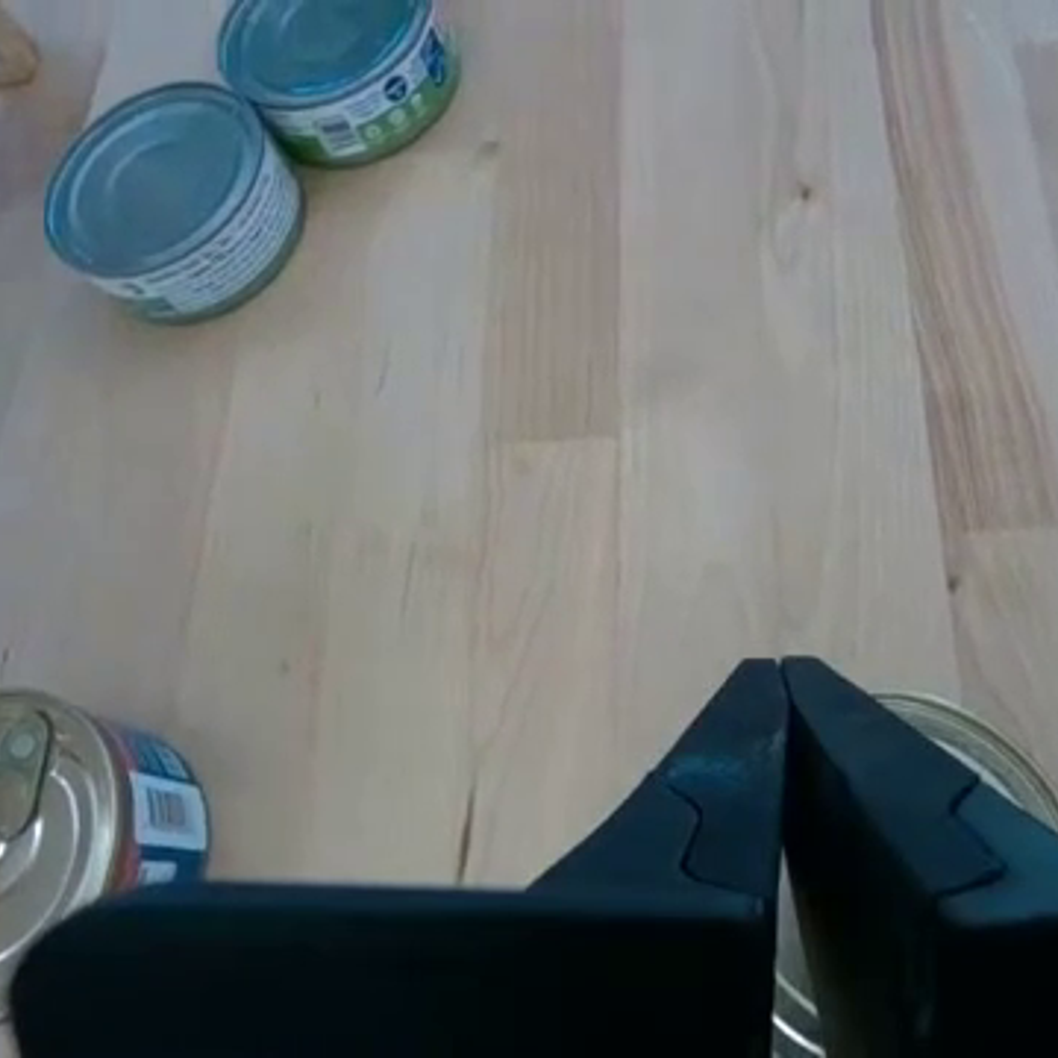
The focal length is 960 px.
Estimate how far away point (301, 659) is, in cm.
28.9
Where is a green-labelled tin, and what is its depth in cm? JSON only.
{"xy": [345, 63], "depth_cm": 33.9}
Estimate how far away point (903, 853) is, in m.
0.062
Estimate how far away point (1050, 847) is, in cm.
6.3
